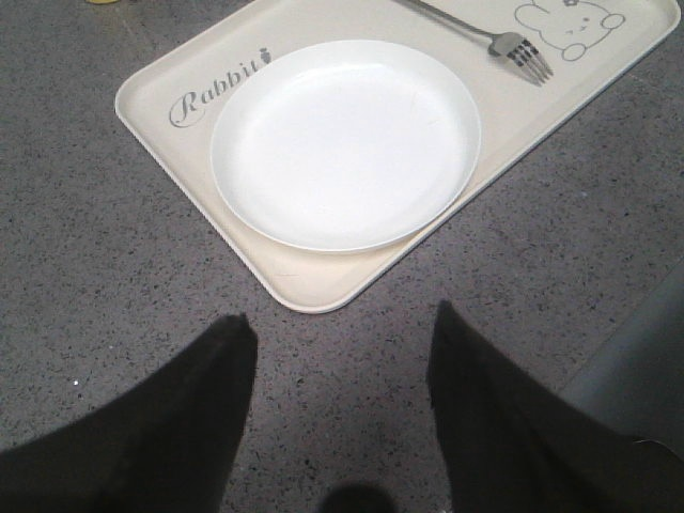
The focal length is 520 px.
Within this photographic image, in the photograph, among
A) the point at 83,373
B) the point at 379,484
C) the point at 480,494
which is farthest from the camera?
the point at 83,373

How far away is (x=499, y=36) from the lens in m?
0.411

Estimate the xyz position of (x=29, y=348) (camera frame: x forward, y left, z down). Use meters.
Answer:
(0.324, 0.192, 0.071)

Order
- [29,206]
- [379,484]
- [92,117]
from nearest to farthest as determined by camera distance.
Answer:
[379,484]
[29,206]
[92,117]

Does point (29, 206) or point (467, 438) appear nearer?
point (467, 438)

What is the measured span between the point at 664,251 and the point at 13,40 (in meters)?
0.559

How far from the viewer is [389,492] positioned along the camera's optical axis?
261mm

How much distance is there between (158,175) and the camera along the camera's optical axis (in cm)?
38.3

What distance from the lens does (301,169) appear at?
0.366 meters

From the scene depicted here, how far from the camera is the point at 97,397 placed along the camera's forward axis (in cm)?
30.3

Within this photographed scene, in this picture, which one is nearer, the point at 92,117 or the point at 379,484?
the point at 379,484

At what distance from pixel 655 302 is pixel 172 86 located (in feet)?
1.228

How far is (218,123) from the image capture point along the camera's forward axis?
0.374 metres

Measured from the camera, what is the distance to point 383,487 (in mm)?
262

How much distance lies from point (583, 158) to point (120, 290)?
0.313 metres

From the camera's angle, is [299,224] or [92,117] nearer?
[299,224]

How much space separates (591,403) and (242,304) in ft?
0.660

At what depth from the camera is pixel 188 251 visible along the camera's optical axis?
347 millimetres

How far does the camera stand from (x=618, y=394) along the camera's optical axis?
0.271 m

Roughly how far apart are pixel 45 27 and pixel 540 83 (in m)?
0.445

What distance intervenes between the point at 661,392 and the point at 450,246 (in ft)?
0.436

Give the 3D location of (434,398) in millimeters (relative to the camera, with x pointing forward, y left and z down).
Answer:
(117, -20, 37)

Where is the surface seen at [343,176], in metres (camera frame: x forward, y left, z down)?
(0.359, -0.001, -0.038)
